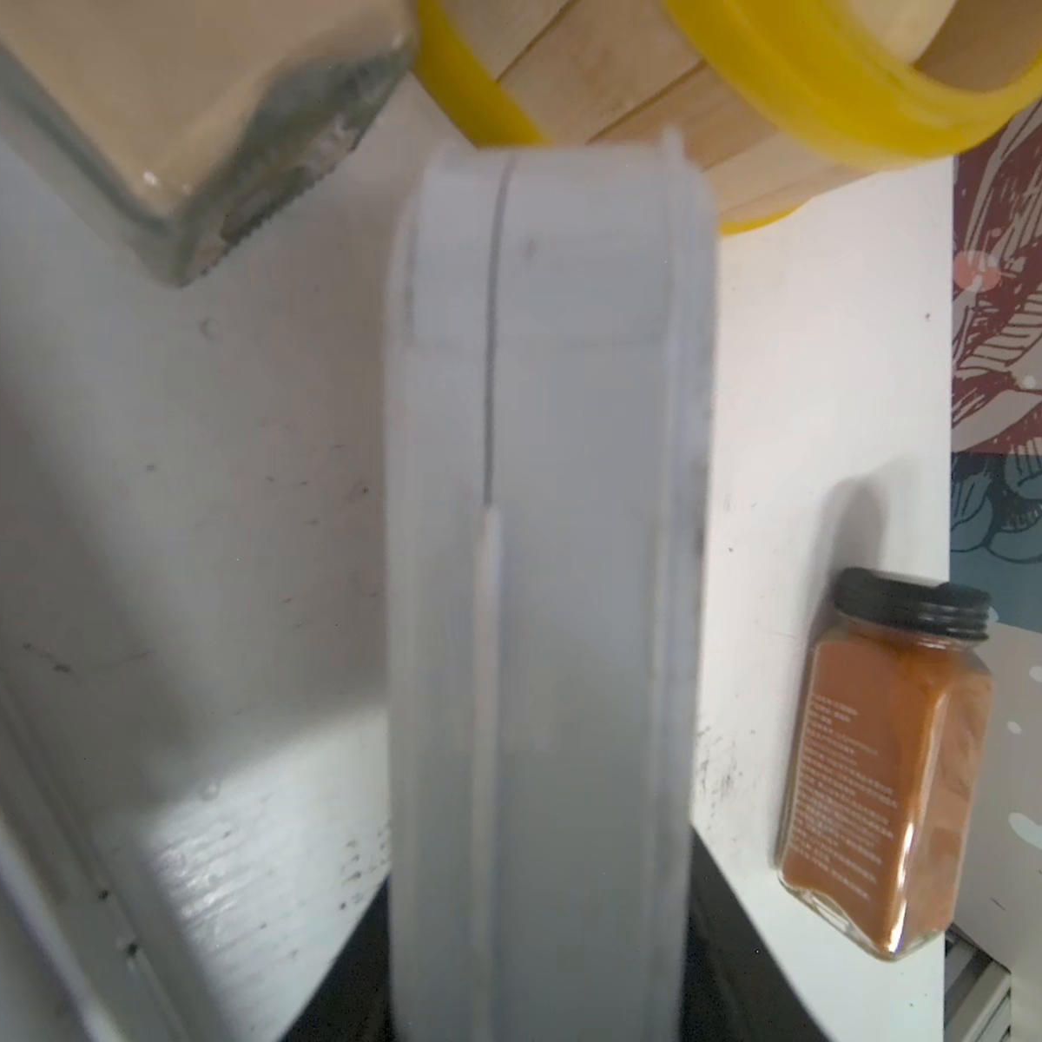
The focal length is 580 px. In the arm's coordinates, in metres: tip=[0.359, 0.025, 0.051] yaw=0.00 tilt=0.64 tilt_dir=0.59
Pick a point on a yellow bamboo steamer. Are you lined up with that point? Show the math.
Yellow bamboo steamer: at (850, 109)
Going straight down, the gripper lands at: (451, 729)
Offset right in the picture ≈ 0.040 m
Offset up in the picture ≈ 0.107 m
Picture right, in the arm's axes = (cos(yaw), sin(yaw)) = (cos(0.00), sin(0.00)) = (1.000, 0.000)
Picture up, in the arm's axes = (-sin(yaw), cos(yaw)) = (0.000, 1.000)
Move = offset right × picture right + offset up × picture up = 0.040 × (1.000, 0.000) + 0.107 × (0.000, 1.000) = (0.040, 0.107) m
Goal = tip + move = (0.359, 0.025) + (0.040, 0.107) = (0.399, 0.132) m
Length of the move = √(0.040² + 0.107²) = 0.114 m
Lined up (within 0.02 m)? 0.114 ≥ 0.02, so no
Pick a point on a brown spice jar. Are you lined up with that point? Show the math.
Brown spice jar: at (887, 775)
Going straight down, the gripper lands at: (451, 729)
Offset right in the picture ≈ 0.131 m
Offset up in the picture ≈ -0.035 m
Picture right, in the arm's axes = (cos(yaw), sin(yaw)) = (cos(0.00), sin(0.00)) = (1.000, 0.000)
Picture up, in the arm's axes = (-sin(yaw), cos(yaw)) = (0.000, 1.000)
Move = offset right × picture right + offset up × picture up = 0.131 × (1.000, 0.000) + (-0.035) × (0.000, 1.000) = (0.131, -0.035) m
Goal = tip + move = (0.359, 0.025) + (0.131, -0.035) = (0.490, -0.010) m
Length of the move = √(0.131² + (-0.035)²) = 0.136 m
Lined up (within 0.02 m)? 0.136 ≥ 0.02, so no
